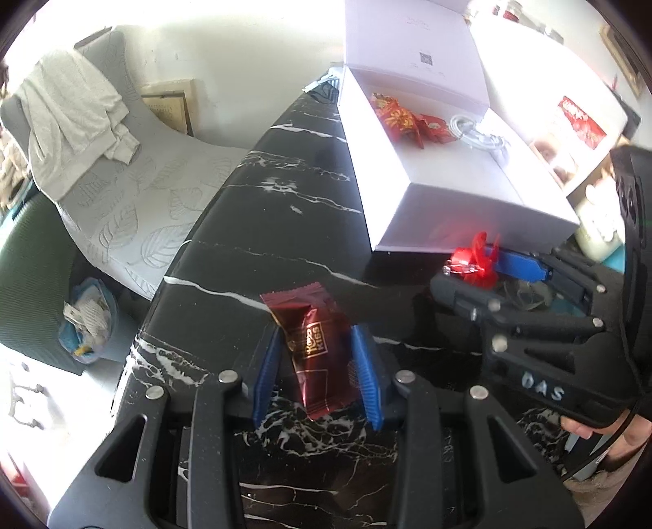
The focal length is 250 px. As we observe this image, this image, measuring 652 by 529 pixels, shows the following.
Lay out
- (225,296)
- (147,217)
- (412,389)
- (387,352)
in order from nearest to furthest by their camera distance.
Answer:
(412,389)
(387,352)
(225,296)
(147,217)

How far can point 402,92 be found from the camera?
0.250 meters

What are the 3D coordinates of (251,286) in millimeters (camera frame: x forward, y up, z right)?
(141, -14, -38)

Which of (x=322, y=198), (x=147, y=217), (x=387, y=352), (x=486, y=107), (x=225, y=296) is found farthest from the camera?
(x=147, y=217)

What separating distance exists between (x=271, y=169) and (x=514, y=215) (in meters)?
0.192

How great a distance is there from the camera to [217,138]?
72.5 cm

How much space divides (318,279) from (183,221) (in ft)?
1.563

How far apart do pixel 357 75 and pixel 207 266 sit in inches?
10.49

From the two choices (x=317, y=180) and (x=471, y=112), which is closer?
(x=317, y=180)

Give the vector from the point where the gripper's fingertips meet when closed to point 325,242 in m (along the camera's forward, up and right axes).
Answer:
(0.031, 0.047, 0.005)

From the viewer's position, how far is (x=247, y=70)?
1.672ft

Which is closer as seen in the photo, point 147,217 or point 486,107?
point 486,107

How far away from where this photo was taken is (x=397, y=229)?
0.145 metres

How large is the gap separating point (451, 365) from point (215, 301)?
145 mm

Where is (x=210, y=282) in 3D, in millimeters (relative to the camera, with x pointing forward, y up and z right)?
(139, -12, -63)

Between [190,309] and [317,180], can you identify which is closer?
[190,309]

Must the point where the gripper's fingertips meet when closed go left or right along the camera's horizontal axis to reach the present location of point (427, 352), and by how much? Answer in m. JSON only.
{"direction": "right", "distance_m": 0.065}

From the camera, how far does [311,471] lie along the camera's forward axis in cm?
9.2

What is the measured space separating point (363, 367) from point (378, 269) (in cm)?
7.8

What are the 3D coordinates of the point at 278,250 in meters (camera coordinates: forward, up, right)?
(0.155, 0.007, -0.024)

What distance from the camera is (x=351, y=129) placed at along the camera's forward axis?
21.0 cm

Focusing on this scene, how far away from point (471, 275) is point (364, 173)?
105mm

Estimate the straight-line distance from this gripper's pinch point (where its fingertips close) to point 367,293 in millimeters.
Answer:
37

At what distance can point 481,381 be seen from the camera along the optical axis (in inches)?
4.76

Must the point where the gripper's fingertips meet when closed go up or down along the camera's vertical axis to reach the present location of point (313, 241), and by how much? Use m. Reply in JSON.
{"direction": "up", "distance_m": 0.048}

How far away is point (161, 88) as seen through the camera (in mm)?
556

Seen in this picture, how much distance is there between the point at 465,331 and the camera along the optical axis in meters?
0.138
